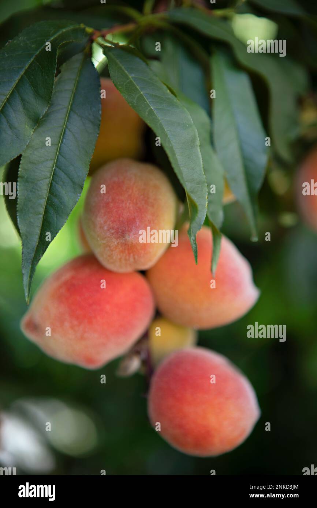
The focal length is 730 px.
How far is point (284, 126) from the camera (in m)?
0.47
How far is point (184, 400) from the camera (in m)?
0.40
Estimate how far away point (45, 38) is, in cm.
34.3
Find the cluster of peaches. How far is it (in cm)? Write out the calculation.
Pixel: (133, 297)
Edges: (103, 79), (209, 454)
Apparent span = sqrt((209 - 103)^2 + (454 - 79)^2) = 390 px
Actual span ≈ 21.5 cm
Depth = focal length * actual span / apparent span = 730 * 21.5 / 390 = 40.2 cm
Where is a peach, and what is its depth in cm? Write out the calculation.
Pixel: (88, 313)
Edges: (21, 328), (152, 298)
Apparent span = sqrt((152 - 21)^2 + (328 - 298)^2) = 134 px
Actual span ≈ 7.2 cm
Depth = focal length * actual span / apparent span = 730 * 7.2 / 134 = 39.2 cm
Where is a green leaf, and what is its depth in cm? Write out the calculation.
Pixel: (56, 161)
Edges: (28, 299), (87, 55)
Apparent span = sqrt((87 - 28)^2 + (299 - 55)^2) = 251 px
Actual span ≈ 11.6 cm
Depth = focal length * actual span / apparent span = 730 * 11.6 / 251 = 33.7 cm
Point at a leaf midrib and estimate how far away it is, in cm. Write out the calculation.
Pixel: (53, 165)
Edges: (27, 287), (84, 56)
Apparent span = sqrt((84 - 27)^2 + (287 - 56)^2) = 238 px
Actual span ≈ 11.5 cm
Depth = focal length * actual span / apparent span = 730 * 11.5 / 238 = 35.3 cm
